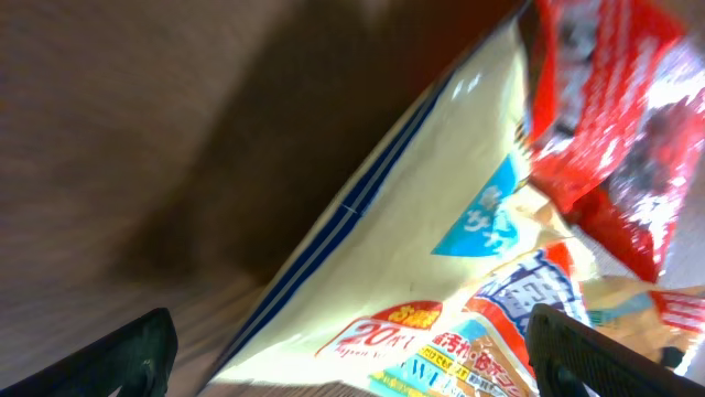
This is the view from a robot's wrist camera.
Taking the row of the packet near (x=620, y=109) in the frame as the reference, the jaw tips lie below it.
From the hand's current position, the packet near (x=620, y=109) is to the right.
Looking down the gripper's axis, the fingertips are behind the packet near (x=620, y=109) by 83 mm.
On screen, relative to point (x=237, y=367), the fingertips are higher.
